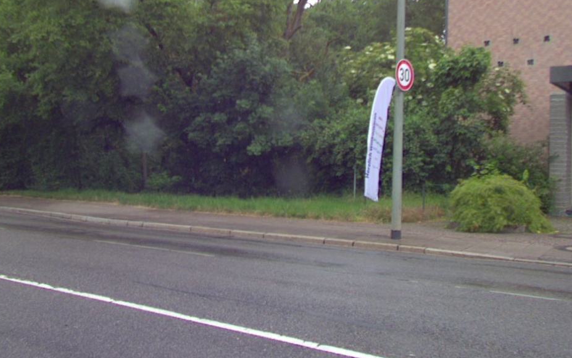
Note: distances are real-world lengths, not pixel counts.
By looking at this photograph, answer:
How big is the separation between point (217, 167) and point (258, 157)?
1.43m

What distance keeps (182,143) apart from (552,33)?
1352cm

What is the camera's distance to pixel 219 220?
16.3 metres

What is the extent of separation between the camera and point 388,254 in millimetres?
11340

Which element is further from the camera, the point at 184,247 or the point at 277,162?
the point at 277,162

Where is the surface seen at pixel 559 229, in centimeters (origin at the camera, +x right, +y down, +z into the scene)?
(570, 101, 1408)

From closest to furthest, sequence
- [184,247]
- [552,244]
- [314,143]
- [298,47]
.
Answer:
[184,247] → [552,244] → [314,143] → [298,47]

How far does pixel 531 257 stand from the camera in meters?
10.9

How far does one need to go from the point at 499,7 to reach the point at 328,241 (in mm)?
14514

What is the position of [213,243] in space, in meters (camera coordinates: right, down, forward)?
(-1.43, 1.22, 11.95)

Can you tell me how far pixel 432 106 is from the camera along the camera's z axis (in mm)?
19486

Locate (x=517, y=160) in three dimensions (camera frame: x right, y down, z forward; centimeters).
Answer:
(626, -54, 1798)

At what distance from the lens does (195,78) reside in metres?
21.0

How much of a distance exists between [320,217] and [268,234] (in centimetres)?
288

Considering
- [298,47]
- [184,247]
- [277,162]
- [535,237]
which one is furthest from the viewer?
[298,47]

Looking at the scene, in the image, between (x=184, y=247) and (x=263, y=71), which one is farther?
(x=263, y=71)

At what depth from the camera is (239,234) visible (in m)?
13.6

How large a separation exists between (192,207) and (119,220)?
2922 mm

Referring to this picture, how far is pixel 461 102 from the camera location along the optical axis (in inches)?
710

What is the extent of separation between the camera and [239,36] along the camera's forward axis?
21339mm

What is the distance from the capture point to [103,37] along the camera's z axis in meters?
18.7

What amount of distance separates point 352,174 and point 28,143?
16340mm

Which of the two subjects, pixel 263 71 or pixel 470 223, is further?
pixel 263 71
